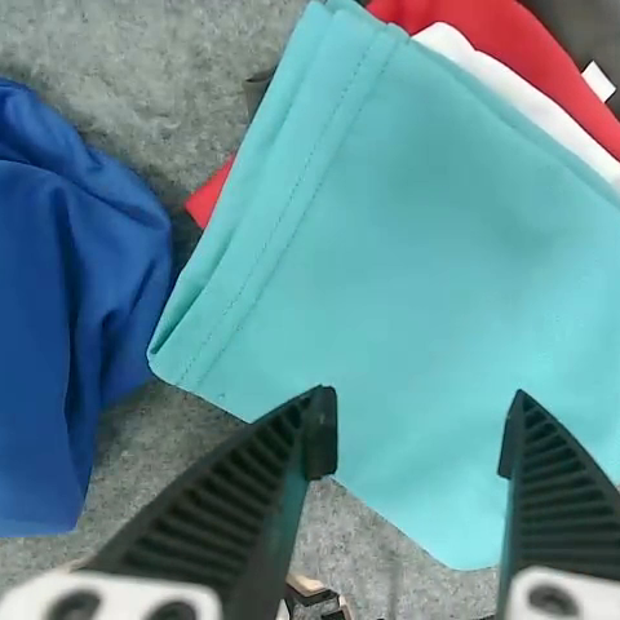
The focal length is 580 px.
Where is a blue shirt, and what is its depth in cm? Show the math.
Position in the image: (44, 296)
Edge pixels: (65, 120), (65, 532)
Apparent size = 532 − 120 = 412 px
True size ≈ 15.1 cm
Distance = focal length × true size ÷ apparent size = 580 × 15.1 ÷ 412 = 21.3 cm
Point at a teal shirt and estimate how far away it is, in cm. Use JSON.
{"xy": [469, 286], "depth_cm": 18.8}
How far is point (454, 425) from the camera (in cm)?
20.6
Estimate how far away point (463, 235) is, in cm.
18.3
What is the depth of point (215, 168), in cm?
24.4
